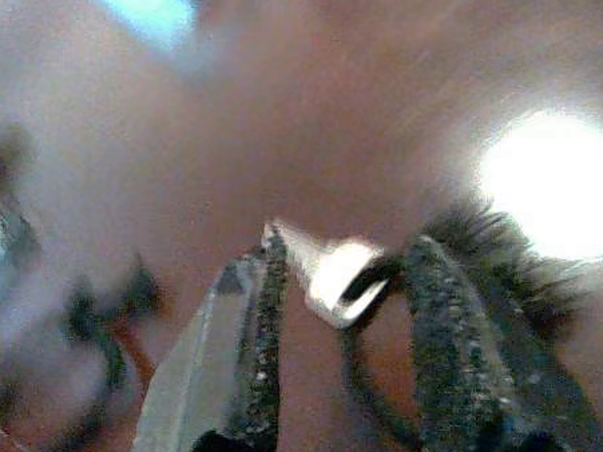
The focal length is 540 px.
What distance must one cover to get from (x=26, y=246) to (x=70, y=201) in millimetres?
34

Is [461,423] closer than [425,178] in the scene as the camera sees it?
Yes

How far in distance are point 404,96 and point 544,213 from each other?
0.243 feet

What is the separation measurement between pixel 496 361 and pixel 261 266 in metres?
0.04

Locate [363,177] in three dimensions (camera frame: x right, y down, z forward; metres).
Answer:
(0.021, -0.017, 0.185)

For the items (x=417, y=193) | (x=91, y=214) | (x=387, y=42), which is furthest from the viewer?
(x=91, y=214)

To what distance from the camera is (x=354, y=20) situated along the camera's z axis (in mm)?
237

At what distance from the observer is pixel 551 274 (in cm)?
13.1

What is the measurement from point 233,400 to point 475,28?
171 millimetres

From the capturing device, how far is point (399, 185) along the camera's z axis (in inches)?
6.83

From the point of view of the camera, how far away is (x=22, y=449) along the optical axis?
0.21 meters

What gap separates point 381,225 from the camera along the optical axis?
6.64 inches

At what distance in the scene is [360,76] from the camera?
0.705ft

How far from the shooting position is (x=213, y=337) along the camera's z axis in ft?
0.26

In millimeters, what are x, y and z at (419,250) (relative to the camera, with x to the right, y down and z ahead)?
(23, 5, 108)

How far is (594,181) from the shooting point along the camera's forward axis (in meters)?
0.14

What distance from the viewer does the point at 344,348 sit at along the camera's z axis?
0.15 m

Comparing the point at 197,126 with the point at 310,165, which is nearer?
the point at 310,165

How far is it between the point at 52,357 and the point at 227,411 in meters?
0.19

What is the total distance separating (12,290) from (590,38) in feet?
0.90

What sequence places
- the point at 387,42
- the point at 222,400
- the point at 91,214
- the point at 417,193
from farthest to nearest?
1. the point at 91,214
2. the point at 387,42
3. the point at 417,193
4. the point at 222,400

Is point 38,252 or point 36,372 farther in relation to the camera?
point 38,252

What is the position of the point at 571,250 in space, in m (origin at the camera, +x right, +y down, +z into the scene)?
(0.065, 0.006, 0.132)
